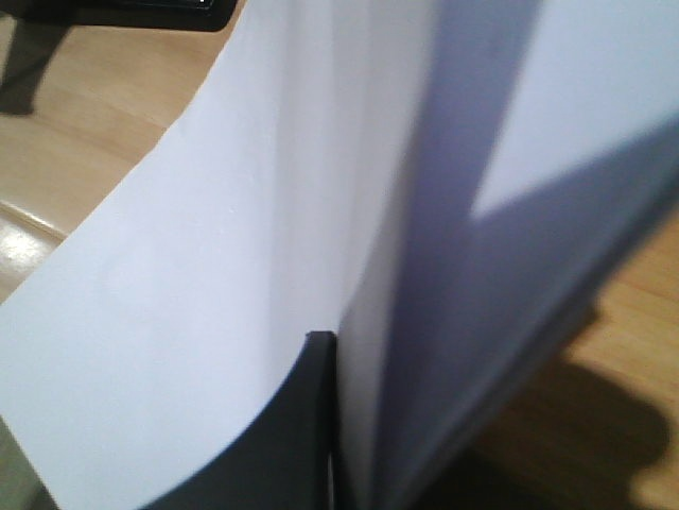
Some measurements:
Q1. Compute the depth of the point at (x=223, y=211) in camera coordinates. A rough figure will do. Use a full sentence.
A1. The z-distance from the camera to the point at (x=223, y=211) is 230 millimetres.

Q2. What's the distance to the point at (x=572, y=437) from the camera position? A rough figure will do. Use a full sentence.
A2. The distance from the camera to the point at (x=572, y=437) is 190 millimetres.

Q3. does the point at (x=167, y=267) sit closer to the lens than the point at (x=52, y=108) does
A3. yes

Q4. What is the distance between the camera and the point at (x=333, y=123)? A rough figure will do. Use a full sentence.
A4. Along the camera's viewing axis, the point at (x=333, y=123) is 200 millimetres out.

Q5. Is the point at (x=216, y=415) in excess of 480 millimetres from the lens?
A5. no

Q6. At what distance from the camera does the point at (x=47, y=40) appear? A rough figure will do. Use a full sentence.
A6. The point at (x=47, y=40) sits 304 millimetres from the camera.

